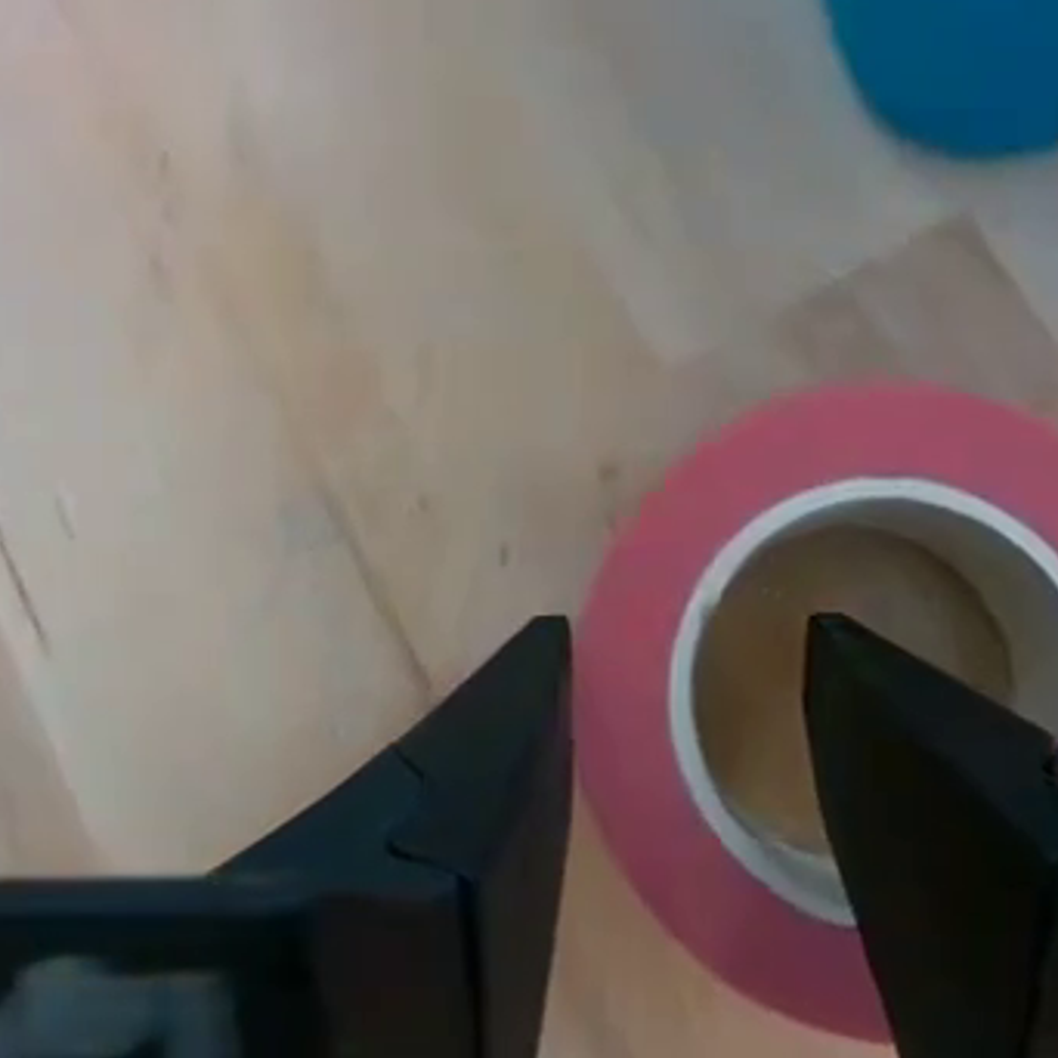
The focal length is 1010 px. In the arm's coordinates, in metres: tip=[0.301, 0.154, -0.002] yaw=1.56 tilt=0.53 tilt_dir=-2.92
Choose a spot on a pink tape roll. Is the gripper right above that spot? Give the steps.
Pink tape roll: at (907, 459)
Where the gripper would land: (717, 672)
Error right in the image ≈ 0.020 m
Error up in the image ≈ 0.021 m
Image right, in the arm's axes = (cos(yaw), sin(yaw)) = (cos(1.56), sin(1.56)) = (0.011, 1.000)
Image up, in the arm's axes = (-sin(yaw), cos(yaw)) = (-1.000, 0.011)
Move = error right × image right + error up × image up = 0.020 × (0.011, 1.000) + 0.021 × (-1.000, 0.011) = (-0.021, 0.020) m
Goal = tip + move = (0.301, 0.154) + (-0.021, 0.020) = (0.280, 0.174) m
Distance to move = √((-0.021)² + 0.020²) = 0.029 m
Lined up (within 0.02 m)? 0.029 ≥ 0.02, so no
